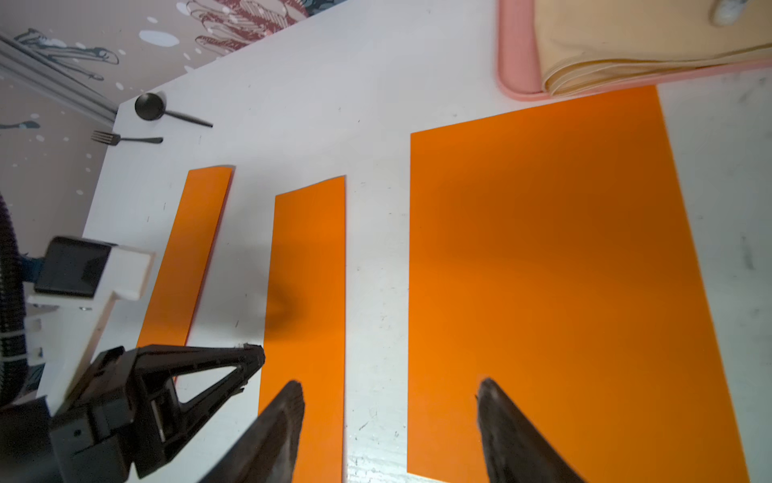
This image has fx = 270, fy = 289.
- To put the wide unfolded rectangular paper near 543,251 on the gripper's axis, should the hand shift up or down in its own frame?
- down
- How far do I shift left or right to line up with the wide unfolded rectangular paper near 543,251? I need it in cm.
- 12.7cm to the right
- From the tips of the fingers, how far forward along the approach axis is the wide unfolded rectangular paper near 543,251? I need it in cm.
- 13.5cm
